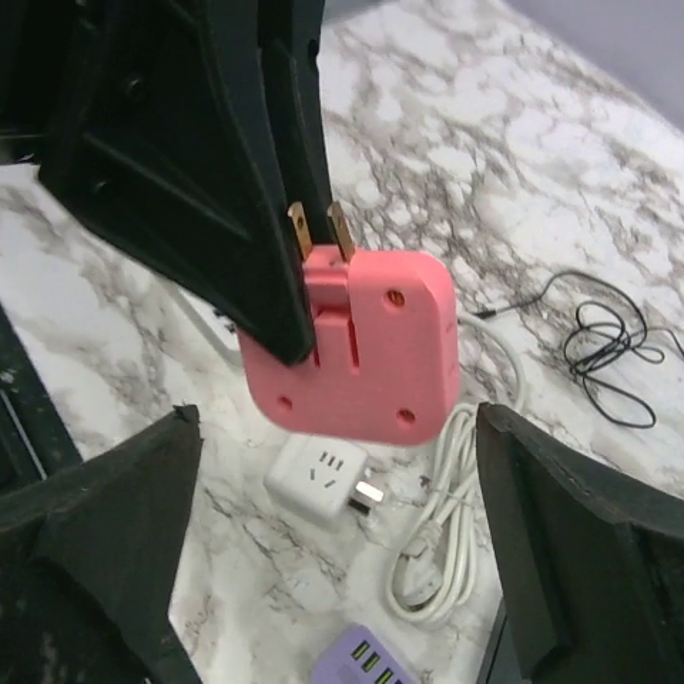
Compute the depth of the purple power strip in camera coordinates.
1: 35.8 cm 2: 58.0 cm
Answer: 1: 35.8 cm
